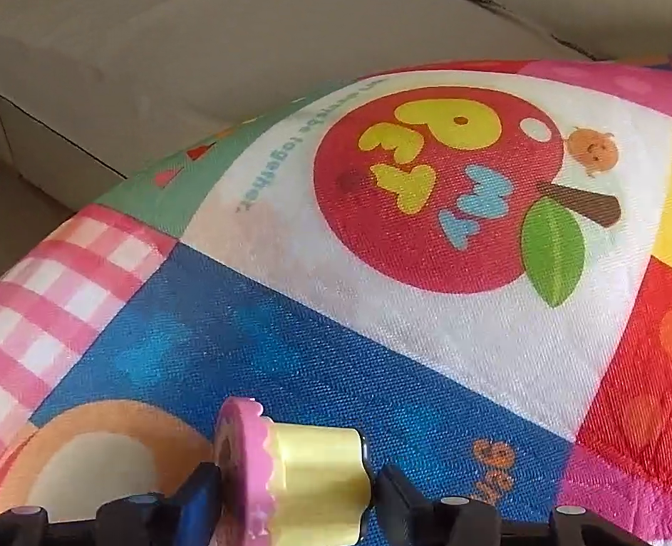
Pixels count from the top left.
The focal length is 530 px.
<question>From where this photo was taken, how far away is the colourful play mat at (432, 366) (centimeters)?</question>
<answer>22.0 centimetres.</answer>
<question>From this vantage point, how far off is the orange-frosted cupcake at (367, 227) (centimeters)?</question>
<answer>Not in this picture.</answer>
